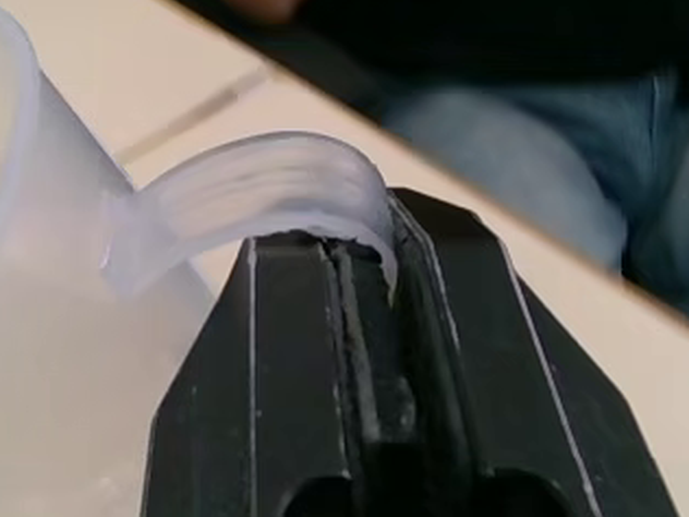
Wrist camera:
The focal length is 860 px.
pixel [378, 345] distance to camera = 6.8 centimetres
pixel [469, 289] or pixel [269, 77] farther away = pixel [269, 77]
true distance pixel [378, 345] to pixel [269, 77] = 37.0 centimetres
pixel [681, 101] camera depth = 70.0 centimetres
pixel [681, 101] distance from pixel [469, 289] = 69.1 centimetres
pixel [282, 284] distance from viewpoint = 7.0 centimetres
